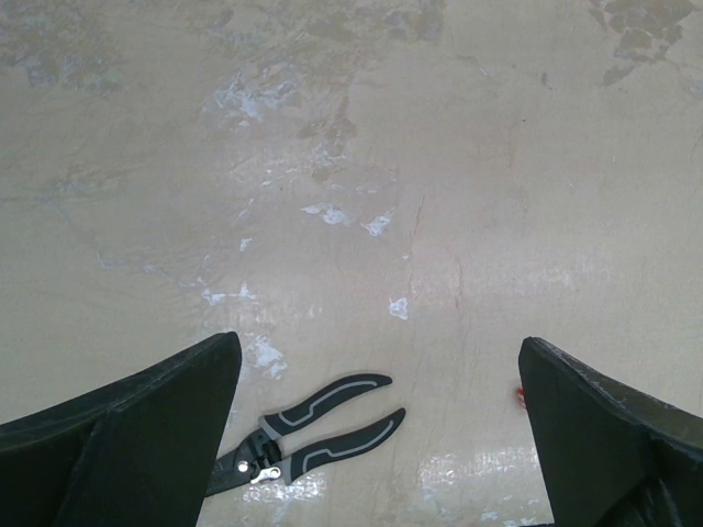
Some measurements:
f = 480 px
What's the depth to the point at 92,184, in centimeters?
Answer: 39.9 cm
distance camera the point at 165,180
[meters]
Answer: 0.397 m
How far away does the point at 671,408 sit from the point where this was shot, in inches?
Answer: 3.3 in
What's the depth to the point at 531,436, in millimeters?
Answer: 367 mm
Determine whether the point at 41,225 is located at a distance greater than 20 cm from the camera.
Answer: yes
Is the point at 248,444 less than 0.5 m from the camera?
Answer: yes
